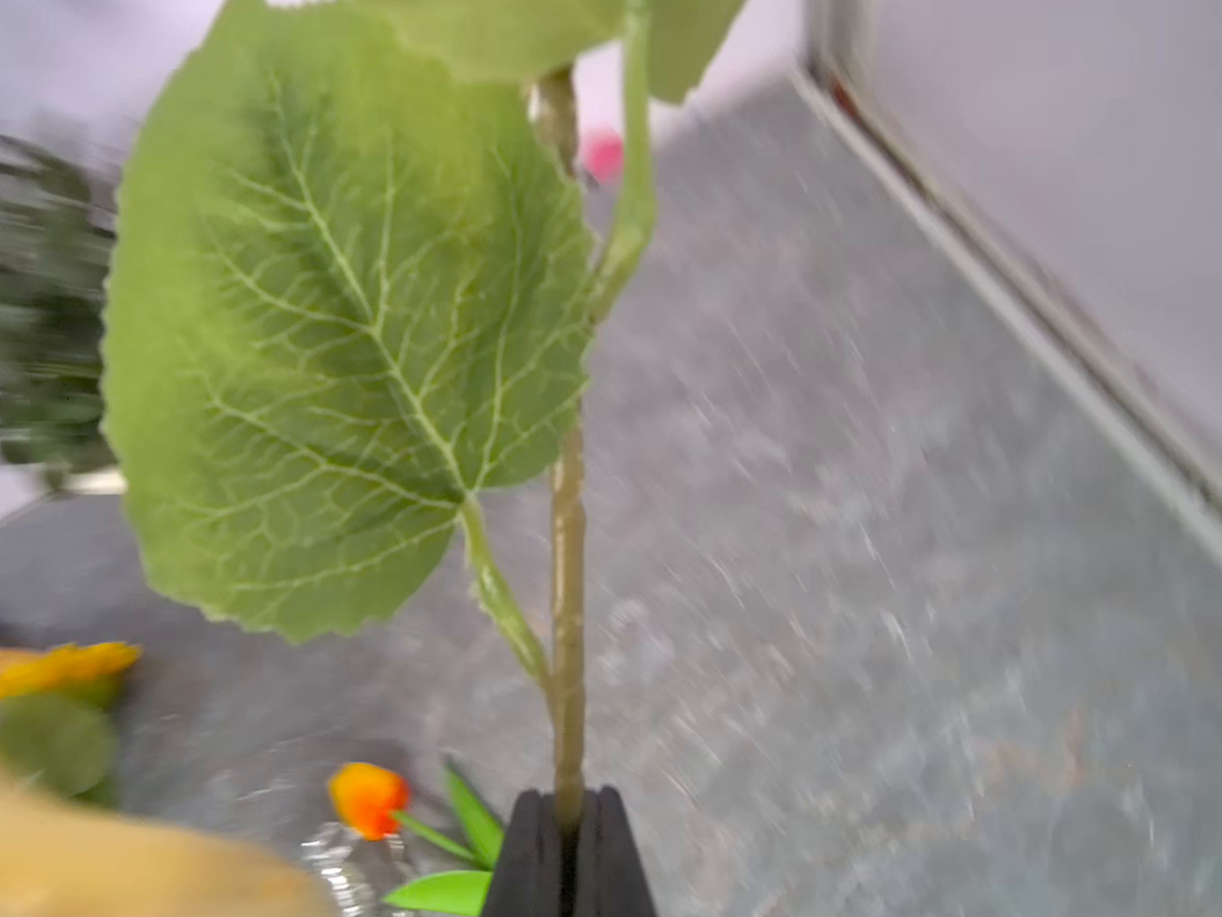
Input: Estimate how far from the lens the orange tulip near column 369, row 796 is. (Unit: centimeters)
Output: 32.9 cm
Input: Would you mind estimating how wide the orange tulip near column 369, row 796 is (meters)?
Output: 0.042 m
